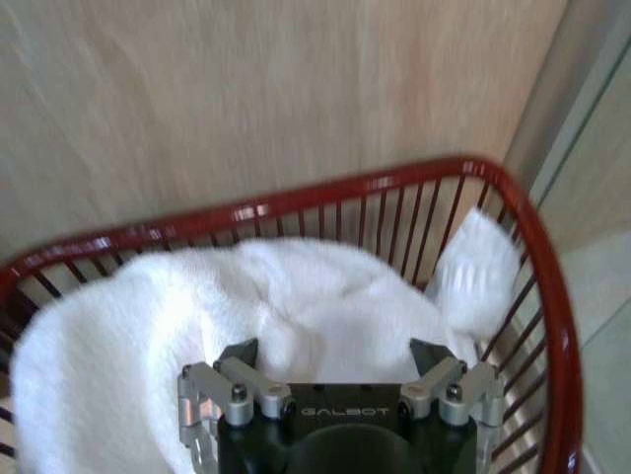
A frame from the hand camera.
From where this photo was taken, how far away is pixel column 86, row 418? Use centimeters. 19 centimeters.
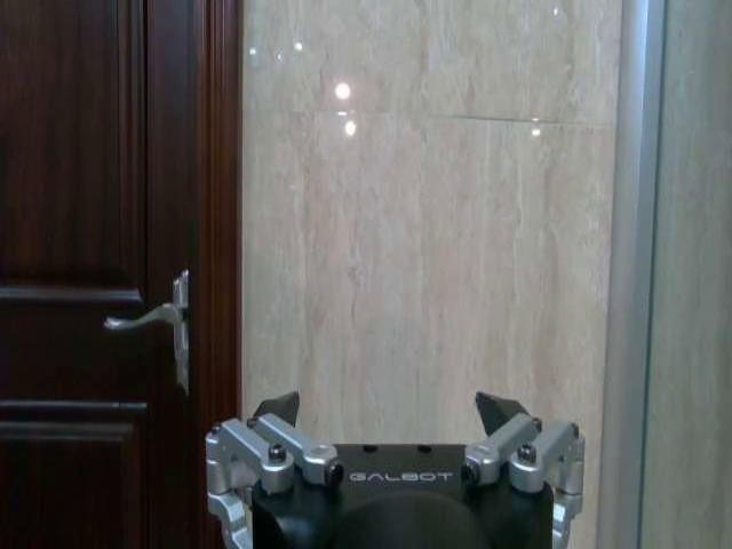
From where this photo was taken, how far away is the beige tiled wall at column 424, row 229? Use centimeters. 49 centimeters.
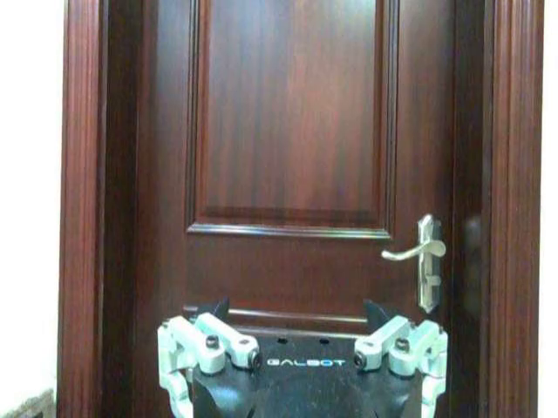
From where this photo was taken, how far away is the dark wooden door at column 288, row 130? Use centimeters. 59 centimeters.
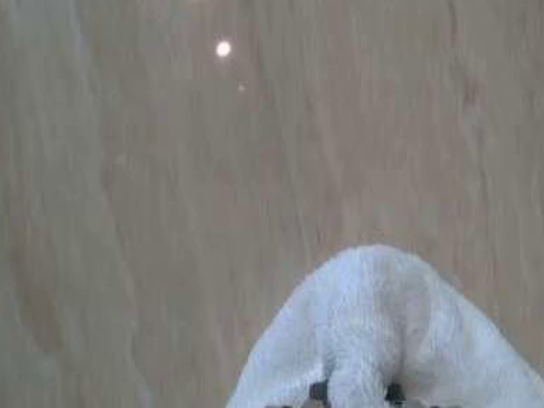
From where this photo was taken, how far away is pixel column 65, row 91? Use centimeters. 28 centimeters.
